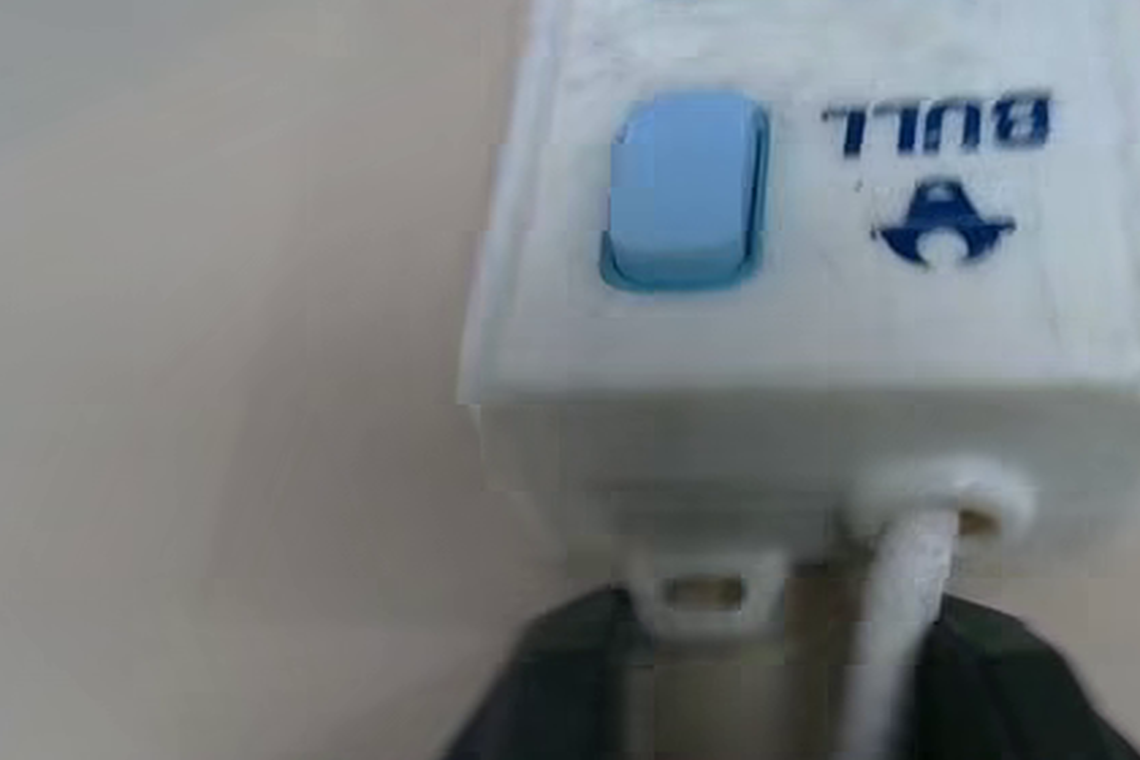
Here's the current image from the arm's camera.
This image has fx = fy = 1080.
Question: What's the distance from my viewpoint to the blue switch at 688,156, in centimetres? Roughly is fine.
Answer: Estimated at 9 centimetres.

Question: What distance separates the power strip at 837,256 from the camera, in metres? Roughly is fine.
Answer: About 0.09 metres from the camera.

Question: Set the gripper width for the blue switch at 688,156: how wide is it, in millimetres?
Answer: It measures about 13 millimetres.

